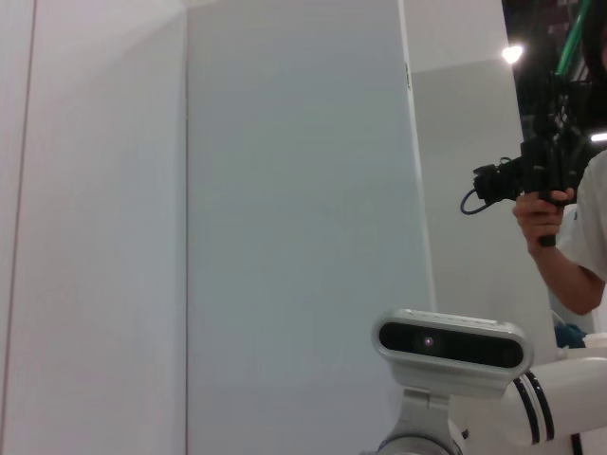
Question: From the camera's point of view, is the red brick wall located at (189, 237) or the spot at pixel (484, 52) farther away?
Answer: Red brick wall not visible

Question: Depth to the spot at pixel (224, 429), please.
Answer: 0.842 m

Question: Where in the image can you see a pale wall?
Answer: (285, 190)

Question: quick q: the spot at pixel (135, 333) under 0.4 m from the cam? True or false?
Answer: False

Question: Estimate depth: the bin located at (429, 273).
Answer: Not in this picture

